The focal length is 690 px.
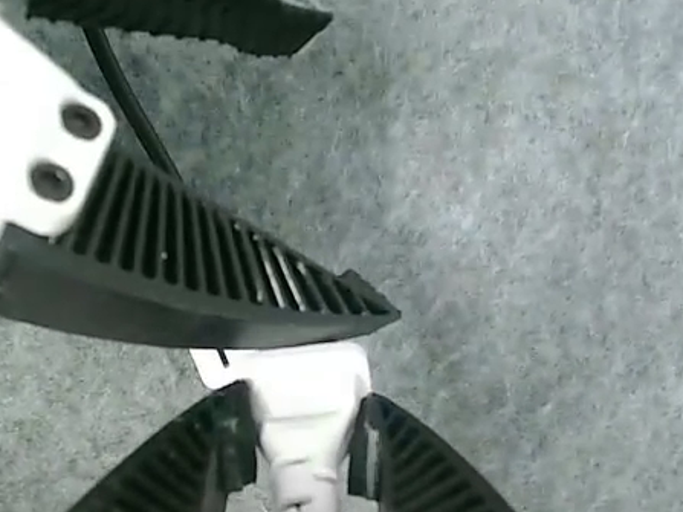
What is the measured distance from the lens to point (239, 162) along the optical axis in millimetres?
222

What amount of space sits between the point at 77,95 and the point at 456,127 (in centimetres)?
16.3

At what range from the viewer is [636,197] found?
0.253 m

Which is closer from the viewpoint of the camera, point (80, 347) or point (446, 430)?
point (80, 347)

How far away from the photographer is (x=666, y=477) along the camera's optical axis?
10.88 inches

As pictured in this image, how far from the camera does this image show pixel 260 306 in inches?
4.18

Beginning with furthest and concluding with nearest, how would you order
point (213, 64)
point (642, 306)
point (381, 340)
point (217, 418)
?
1. point (642, 306)
2. point (381, 340)
3. point (213, 64)
4. point (217, 418)

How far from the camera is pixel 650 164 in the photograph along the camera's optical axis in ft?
0.828

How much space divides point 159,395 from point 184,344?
132 mm

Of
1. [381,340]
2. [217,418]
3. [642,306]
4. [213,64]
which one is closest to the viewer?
[217,418]

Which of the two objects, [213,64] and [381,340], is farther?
[381,340]

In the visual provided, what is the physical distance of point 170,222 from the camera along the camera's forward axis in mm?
103

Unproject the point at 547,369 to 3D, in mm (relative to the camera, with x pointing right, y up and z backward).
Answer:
(78, -43, -256)

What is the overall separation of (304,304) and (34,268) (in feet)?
0.135

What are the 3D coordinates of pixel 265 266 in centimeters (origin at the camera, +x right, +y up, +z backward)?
(-1.2, -0.2, -11.1)

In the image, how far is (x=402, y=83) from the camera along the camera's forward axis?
0.228 metres

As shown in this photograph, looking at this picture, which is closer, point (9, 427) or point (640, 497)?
point (9, 427)

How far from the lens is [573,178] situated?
0.810 feet

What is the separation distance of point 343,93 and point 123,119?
6.9cm

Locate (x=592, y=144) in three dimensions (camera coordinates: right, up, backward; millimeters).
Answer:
(88, 39, -246)

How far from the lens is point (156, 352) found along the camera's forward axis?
22.7cm

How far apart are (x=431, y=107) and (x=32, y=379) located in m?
0.157
